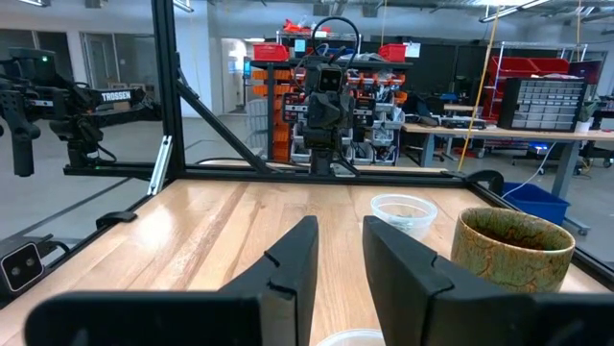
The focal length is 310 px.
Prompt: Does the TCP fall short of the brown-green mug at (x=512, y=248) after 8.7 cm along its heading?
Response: yes

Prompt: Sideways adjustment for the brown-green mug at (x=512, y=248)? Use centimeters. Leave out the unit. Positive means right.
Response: 16.8

